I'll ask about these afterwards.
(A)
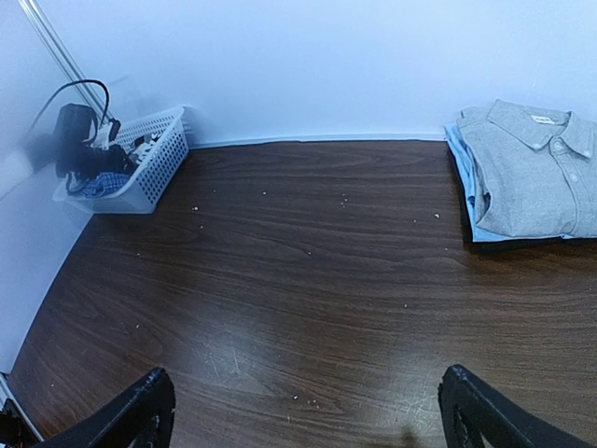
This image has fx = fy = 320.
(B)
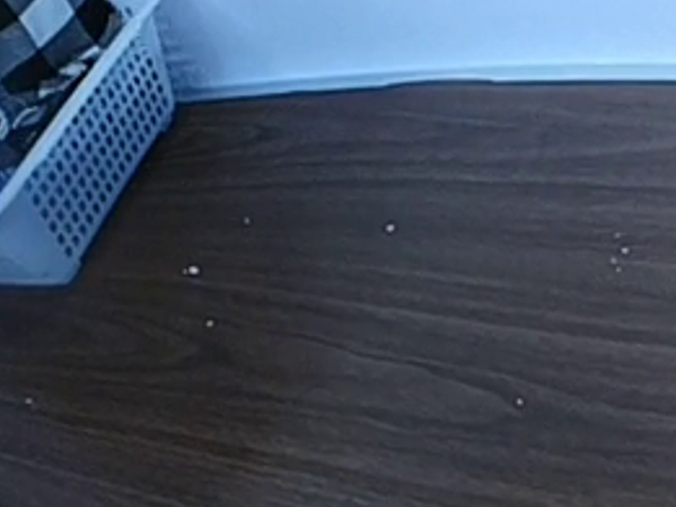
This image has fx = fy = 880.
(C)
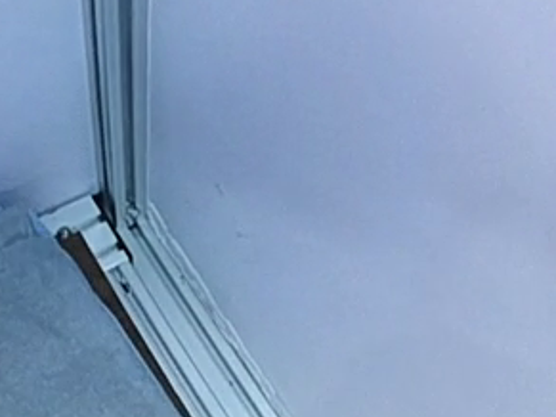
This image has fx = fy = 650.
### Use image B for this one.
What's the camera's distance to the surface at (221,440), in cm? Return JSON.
{"estimate_cm": 46.4}

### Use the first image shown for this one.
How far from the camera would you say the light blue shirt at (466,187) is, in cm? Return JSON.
{"estimate_cm": 37.3}

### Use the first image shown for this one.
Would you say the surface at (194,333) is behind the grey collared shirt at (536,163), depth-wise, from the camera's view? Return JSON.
{"estimate": true}

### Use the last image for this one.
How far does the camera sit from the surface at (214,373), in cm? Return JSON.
{"estimate_cm": 44.6}

